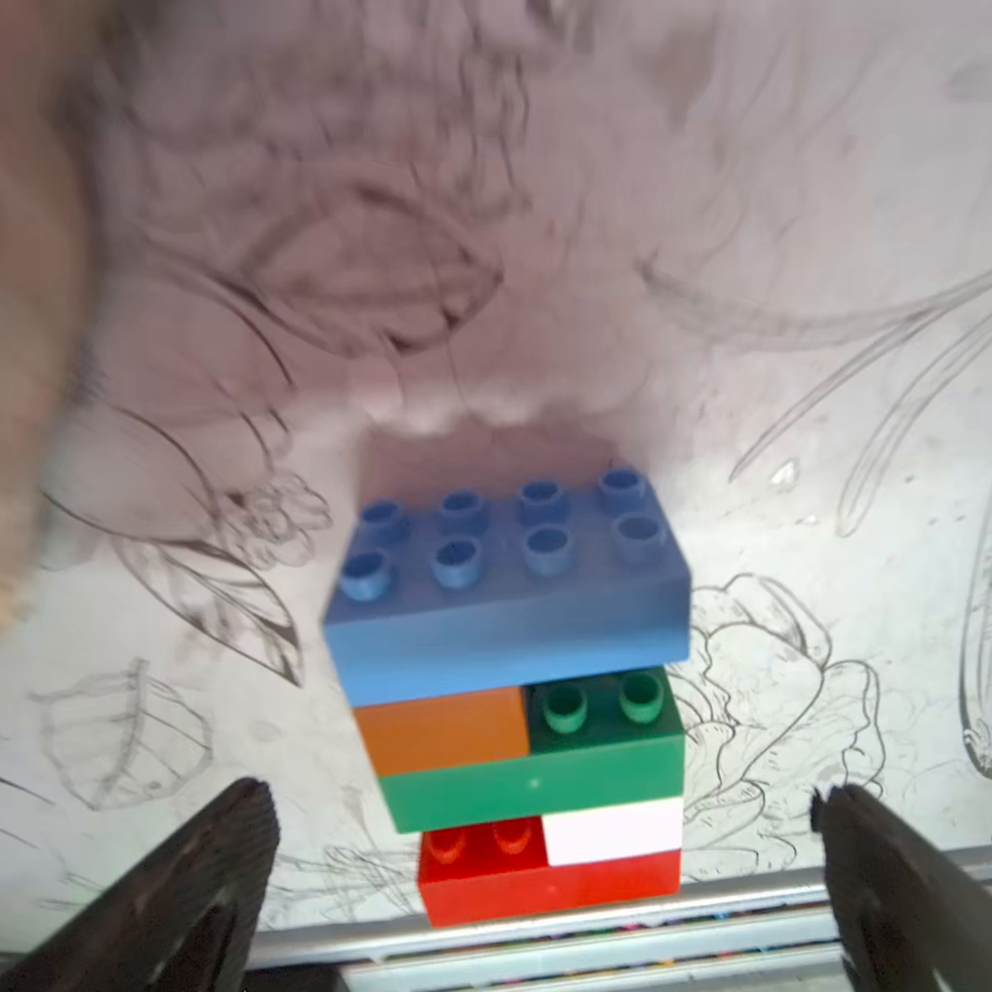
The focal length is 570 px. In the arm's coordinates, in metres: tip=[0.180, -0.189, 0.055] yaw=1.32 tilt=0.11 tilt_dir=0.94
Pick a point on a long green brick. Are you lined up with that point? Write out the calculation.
Long green brick: pixel (619, 762)
Where the gripper would land: (541, 702)
Offset right in the picture ~ 0.016 m
Offset up in the picture ~ -0.013 m
Picture right, in the arm's axes = (cos(yaw), sin(yaw)) = (cos(1.32), sin(1.32)) = (0.248, 0.969)
Picture up, in the arm's axes = (-sin(yaw), cos(yaw)) = (-0.969, 0.248)
Move = offset right * picture right + offset up * picture up = 0.016 * (0.248, 0.969) + (-0.013) * (-0.969, 0.248) = (0.017, 0.012) m
Goal = tip + move = (0.180, -0.189) + (0.017, 0.012) = (0.197, -0.177) m
Distance to move = sqrt(0.017**2 + 0.012**2) = 0.021 m
Lined up (within 0.02 m)? 0.021 >= 0.02, so no
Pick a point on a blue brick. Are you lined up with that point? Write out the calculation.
Blue brick: pixel (418, 639)
Where the gripper would land: (541, 702)
Offset right in the picture ~ -0.022 m
Offset up in the picture ~ 0.020 m
Picture right, in the arm's axes = (cos(yaw), sin(yaw)) = (cos(1.32), sin(1.32)) = (0.248, 0.969)
Picture up, in the arm's axes = (-sin(yaw), cos(yaw)) = (-0.969, 0.248)
Move = offset right * picture right + offset up * picture up = -0.022 * (0.248, 0.969) + 0.020 * (-0.969, 0.248) = (-0.025, -0.016) m
Goal = tip + move = (0.180, -0.189) + (-0.025, -0.016) = (0.155, -0.205) m
Distance to move = sqrt((-0.025)**2 + (-0.016)**2) = 0.030 m
Lined up (within 0.02 m)? 0.030 >= 0.02, so no
